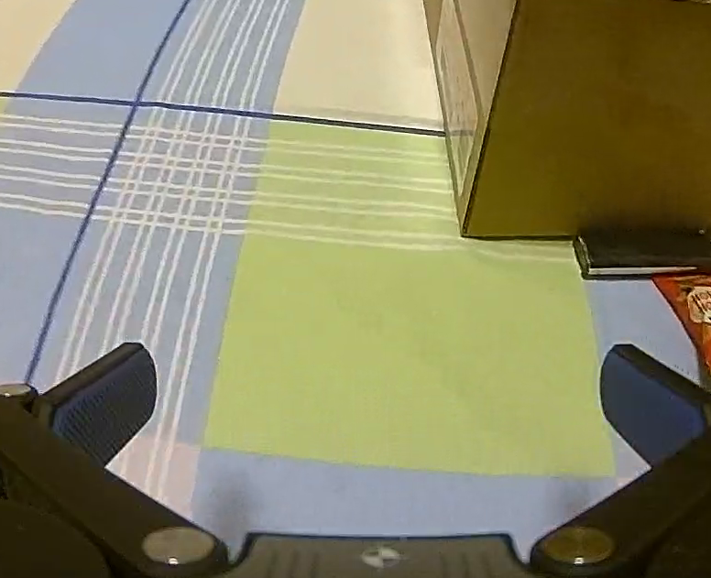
Point (x=695, y=127) has a depth from the camera of 23.2 cm.
Point (x=455, y=353) has a depth from the camera of 25.9 cm.
From the viewpoint of this photo, point (x=211, y=226) is 28.8 cm away.
Of point (x=355, y=23) and point (x=51, y=258), the more remote from the camera is point (x=355, y=23).
Of point (x=266, y=303) and point (x=639, y=493), the shallower in depth is point (x=639, y=493).
The 3D distance between point (x=211, y=226) and point (x=695, y=127) comes to 20.2 cm.
